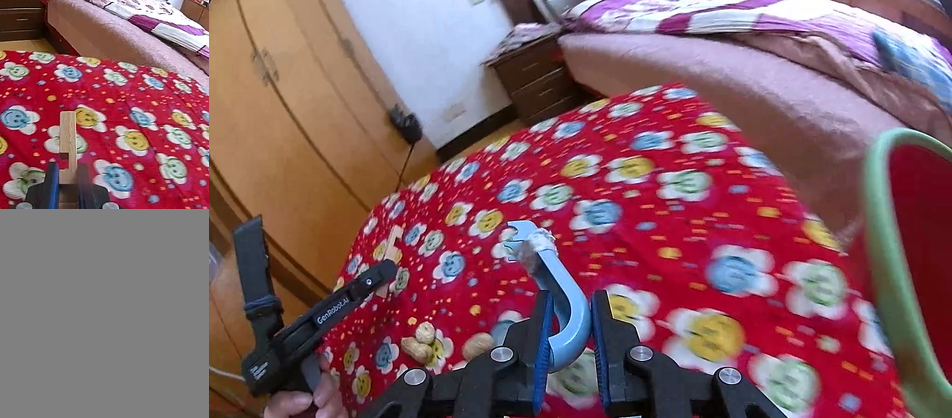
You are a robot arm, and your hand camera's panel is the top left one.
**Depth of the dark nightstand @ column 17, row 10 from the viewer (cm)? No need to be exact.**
136

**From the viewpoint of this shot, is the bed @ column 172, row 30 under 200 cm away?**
Yes

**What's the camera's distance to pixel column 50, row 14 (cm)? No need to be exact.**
144

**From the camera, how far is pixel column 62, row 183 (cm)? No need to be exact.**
11

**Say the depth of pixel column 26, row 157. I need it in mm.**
155

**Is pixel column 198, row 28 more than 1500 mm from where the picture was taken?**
Yes

